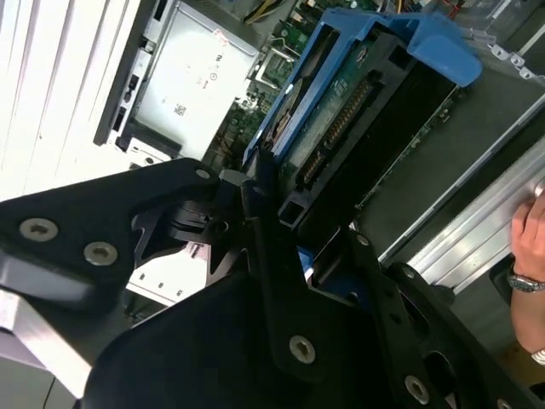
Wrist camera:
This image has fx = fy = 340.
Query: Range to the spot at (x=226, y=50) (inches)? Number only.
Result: 11.7
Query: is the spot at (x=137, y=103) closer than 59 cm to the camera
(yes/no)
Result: Yes.
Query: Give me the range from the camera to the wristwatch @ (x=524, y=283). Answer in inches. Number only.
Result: 23.4
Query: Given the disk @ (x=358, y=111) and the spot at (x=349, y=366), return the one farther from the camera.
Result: disk @ (x=358, y=111)
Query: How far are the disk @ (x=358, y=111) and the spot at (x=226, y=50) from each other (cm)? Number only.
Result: 22.5
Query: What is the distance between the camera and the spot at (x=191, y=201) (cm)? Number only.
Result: 10.5
